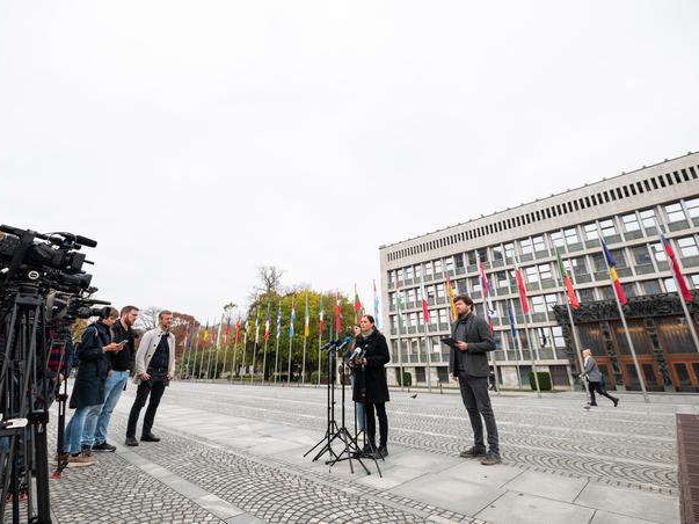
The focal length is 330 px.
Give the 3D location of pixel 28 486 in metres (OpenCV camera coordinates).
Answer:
(-2.16, 1.51, 2.15)

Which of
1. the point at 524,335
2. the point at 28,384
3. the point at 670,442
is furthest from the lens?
the point at 524,335

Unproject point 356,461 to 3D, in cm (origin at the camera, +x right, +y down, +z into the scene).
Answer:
(10, 304, 496)

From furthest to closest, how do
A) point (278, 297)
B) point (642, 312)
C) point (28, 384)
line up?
point (278, 297) → point (642, 312) → point (28, 384)

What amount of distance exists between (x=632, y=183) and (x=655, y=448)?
107 feet

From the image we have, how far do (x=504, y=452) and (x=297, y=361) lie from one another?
123 ft

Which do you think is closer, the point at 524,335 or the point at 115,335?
the point at 115,335

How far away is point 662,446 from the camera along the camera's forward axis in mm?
5992

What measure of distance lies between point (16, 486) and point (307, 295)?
3836cm

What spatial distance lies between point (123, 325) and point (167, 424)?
411 cm

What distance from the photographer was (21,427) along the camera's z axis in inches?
84.2

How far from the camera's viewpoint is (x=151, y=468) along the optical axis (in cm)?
457

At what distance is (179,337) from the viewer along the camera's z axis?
192 feet

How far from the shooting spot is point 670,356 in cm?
2419

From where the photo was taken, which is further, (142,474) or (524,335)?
(524,335)

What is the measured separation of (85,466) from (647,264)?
122 feet

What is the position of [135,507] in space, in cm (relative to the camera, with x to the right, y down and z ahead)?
(-219, 251, 329)

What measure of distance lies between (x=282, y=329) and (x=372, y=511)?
35878 millimetres

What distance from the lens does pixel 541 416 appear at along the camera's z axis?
34.3 feet

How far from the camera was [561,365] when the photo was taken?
99.3 feet

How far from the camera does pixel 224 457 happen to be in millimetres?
5191

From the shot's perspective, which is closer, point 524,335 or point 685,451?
point 685,451

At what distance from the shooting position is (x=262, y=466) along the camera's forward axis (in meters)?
4.68
